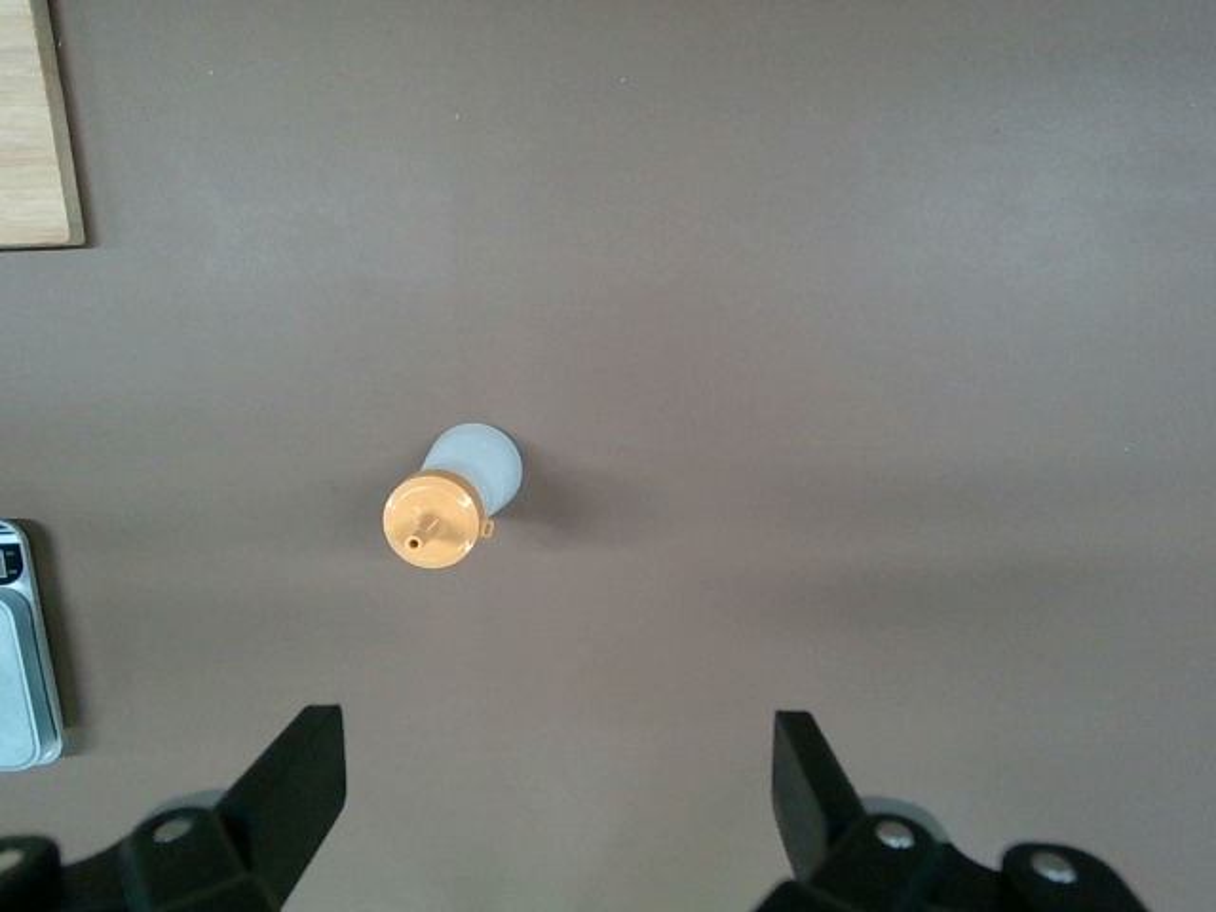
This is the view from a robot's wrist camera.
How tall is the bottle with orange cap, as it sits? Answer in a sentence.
I'd say 18.3 centimeters.
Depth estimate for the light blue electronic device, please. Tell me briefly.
56.7 centimeters, roughly.
